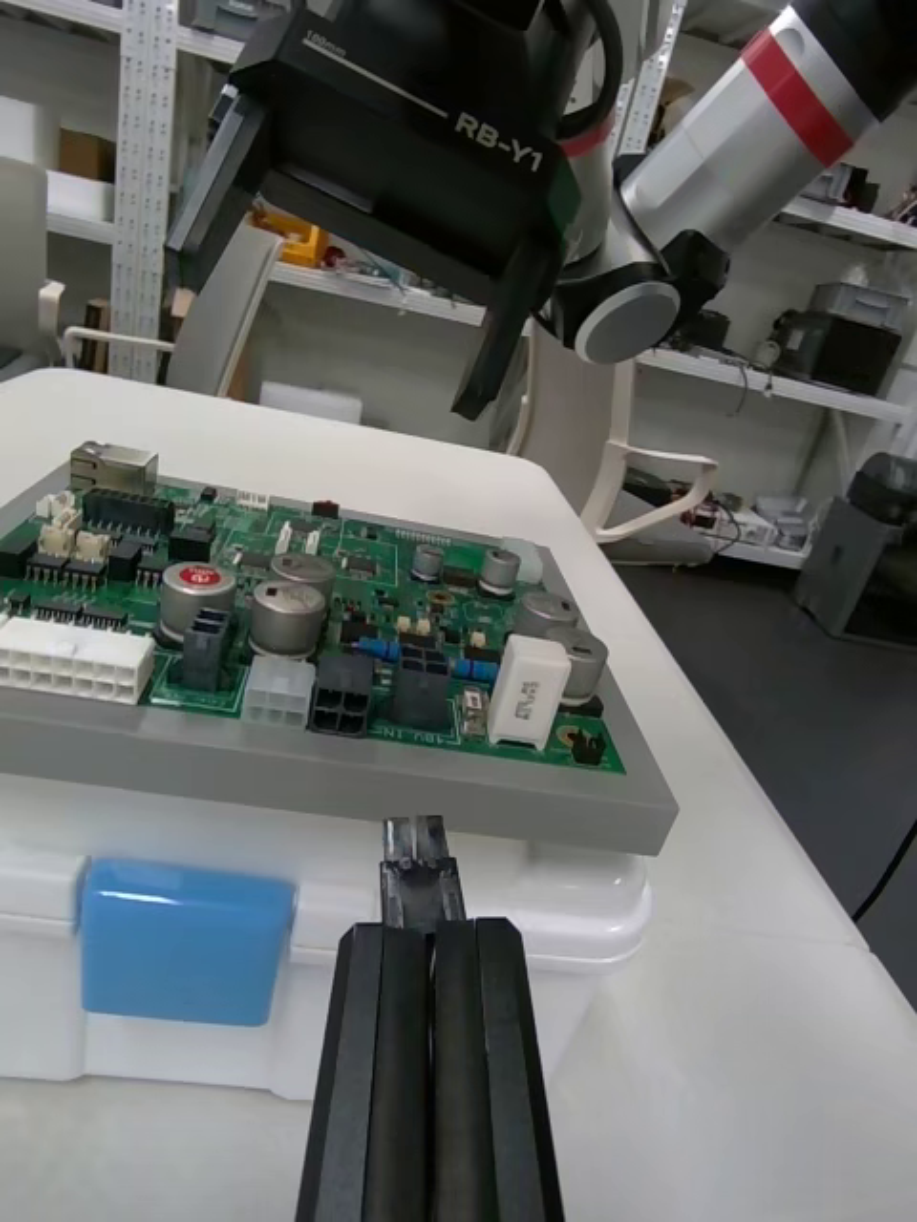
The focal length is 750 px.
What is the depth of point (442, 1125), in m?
0.075
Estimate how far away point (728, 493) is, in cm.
357.3
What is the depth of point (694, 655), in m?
2.643
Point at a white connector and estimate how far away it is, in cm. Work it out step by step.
Position in the image: (37, 655)
Opposite edges: (70, 694), (79, 628)
Size in the image = √((79 − 70)² + (694 − 628)²) = 67 px
Actual size ≈ 1.5 cm
Distance from the camera = focal length × actual size ÷ size in the image = 750 × 1.5 ÷ 67 = 16.8 cm
